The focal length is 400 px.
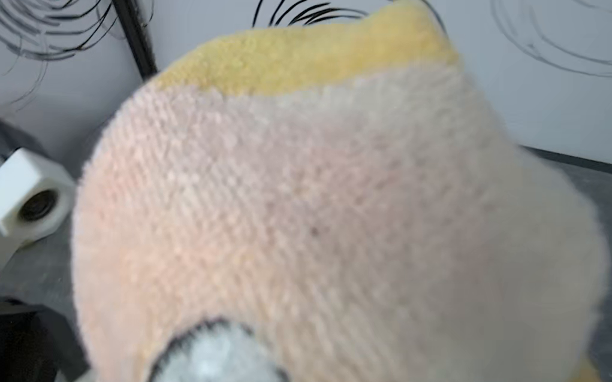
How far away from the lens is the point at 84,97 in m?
0.709

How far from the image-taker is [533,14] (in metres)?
0.496

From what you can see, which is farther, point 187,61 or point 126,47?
point 126,47

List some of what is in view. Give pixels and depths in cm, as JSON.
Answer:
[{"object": "peach terry cloth", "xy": [325, 227], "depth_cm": 5.9}]

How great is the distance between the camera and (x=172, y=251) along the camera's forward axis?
5.8 centimetres

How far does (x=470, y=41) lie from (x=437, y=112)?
1.717 ft

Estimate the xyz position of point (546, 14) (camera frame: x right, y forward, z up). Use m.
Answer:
(0.238, 0.491, 0.172)

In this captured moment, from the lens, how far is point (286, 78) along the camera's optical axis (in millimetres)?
72

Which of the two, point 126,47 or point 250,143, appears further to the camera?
point 126,47

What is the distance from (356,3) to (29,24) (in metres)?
0.526

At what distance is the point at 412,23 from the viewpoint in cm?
7.8

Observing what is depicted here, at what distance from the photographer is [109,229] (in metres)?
0.063

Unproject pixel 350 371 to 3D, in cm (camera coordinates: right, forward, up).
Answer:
(0.5, 5.4, -2.1)

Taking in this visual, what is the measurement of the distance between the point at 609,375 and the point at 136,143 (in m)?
0.436

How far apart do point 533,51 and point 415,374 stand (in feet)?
1.771

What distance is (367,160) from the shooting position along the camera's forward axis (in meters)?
0.063

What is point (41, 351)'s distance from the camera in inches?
7.19

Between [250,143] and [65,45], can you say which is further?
[65,45]
